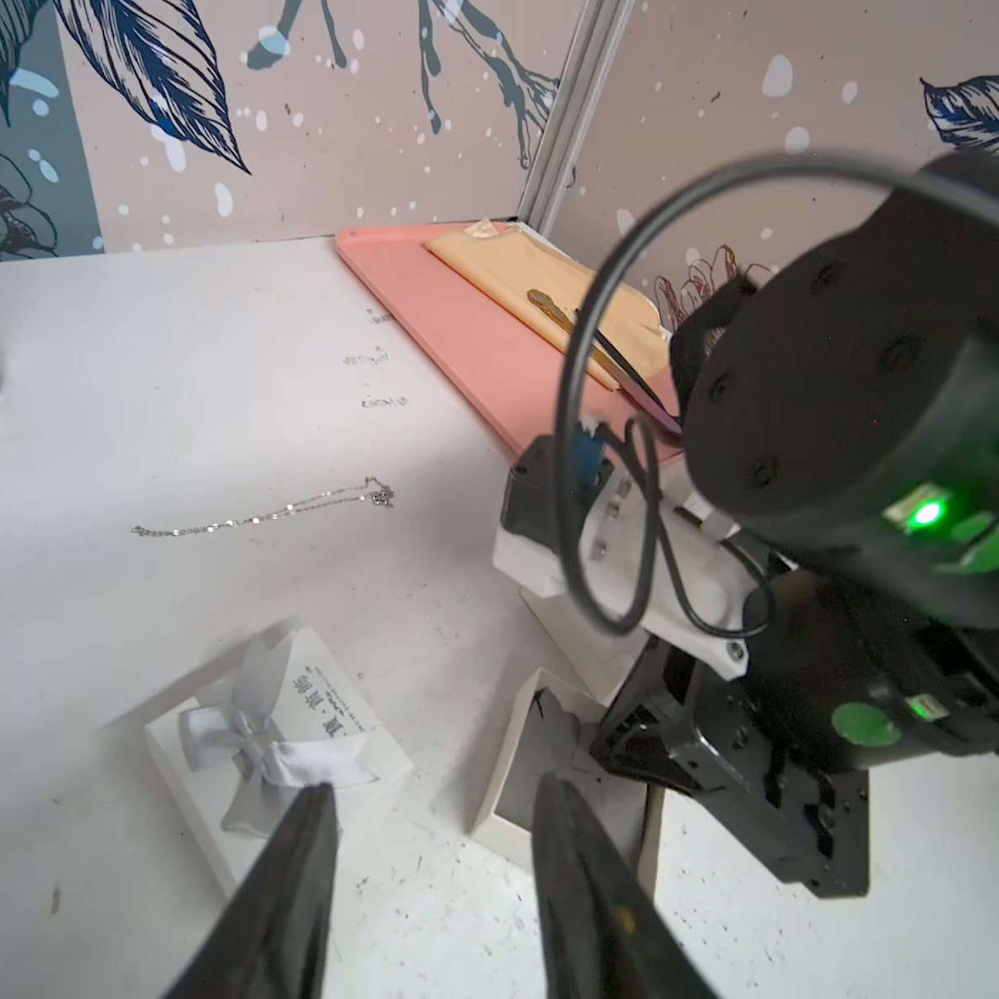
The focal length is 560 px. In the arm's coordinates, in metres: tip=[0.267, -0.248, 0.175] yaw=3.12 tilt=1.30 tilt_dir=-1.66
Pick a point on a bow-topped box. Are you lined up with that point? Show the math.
Bow-topped box: pixel (279, 730)
Going straight down, the gripper lands at: (317, 981)
Gap right in the image ≈ -0.030 m
Gap up in the image ≈ 0.066 m
Image right, in the arm's axes = (cos(yaw), sin(yaw)) = (cos(3.12), sin(3.12)) = (-1.000, 0.022)
Image up, in the arm's axes = (-sin(yaw), cos(yaw)) = (-0.022, -1.000)
Move = gap right × image right + gap up × image up = -0.030 × (-1.000, 0.022) + 0.066 × (-0.022, -1.000) = (0.029, -0.067) m
New position = tip + move = (0.267, -0.248) + (0.029, -0.067) = (0.296, -0.315) m
Length of the move = √(0.029² + (-0.067)²) = 0.073 m
Lined up (within 0.02 m)? 0.073 ≥ 0.02, so no
